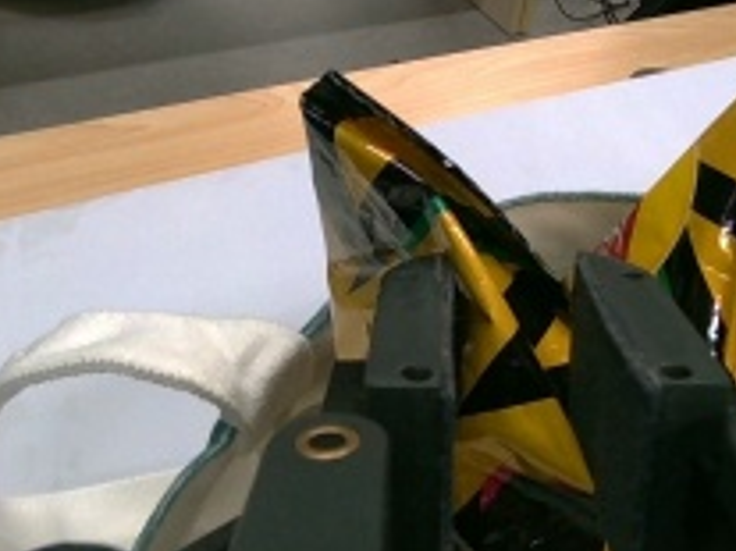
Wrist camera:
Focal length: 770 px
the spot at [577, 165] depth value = 41.2cm
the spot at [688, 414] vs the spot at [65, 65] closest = The spot at [688, 414]
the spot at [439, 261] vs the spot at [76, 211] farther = The spot at [76, 211]
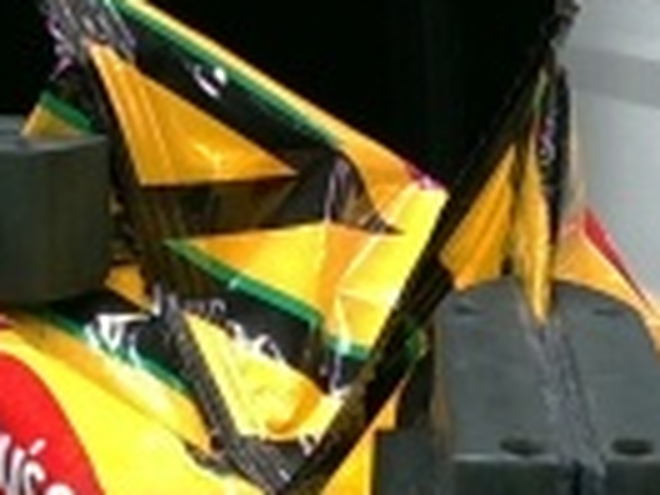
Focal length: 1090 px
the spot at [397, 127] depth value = 164.9cm
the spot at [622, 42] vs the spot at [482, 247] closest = The spot at [482, 247]
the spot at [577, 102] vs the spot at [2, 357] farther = The spot at [577, 102]
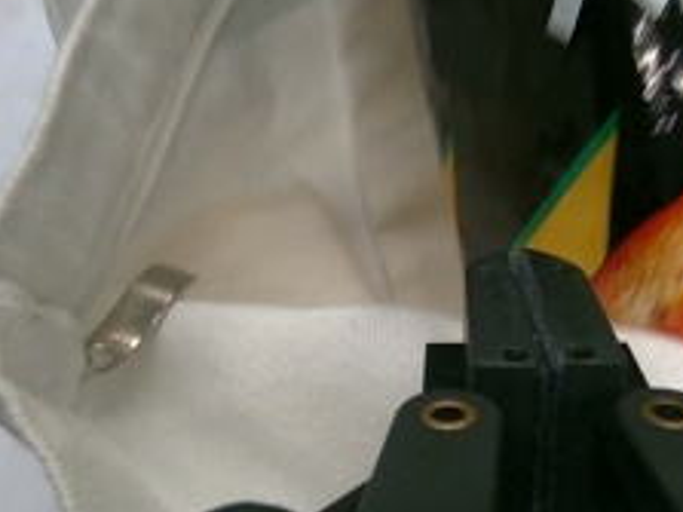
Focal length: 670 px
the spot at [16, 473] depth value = 18.8cm
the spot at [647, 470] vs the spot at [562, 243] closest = The spot at [647, 470]
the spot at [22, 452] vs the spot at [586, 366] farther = The spot at [22, 452]
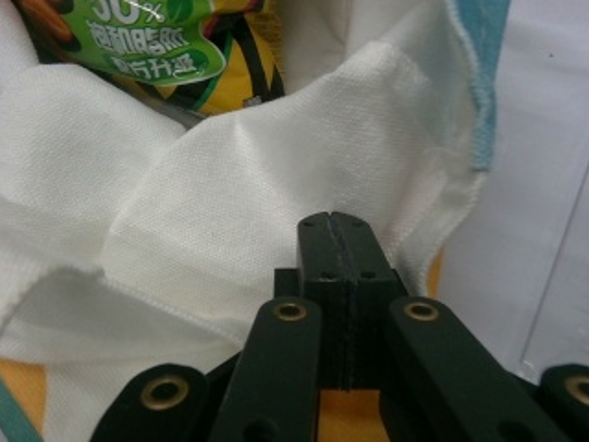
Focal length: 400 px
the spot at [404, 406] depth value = 6.7cm
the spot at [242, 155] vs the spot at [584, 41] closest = The spot at [242, 155]
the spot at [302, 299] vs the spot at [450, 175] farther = The spot at [450, 175]
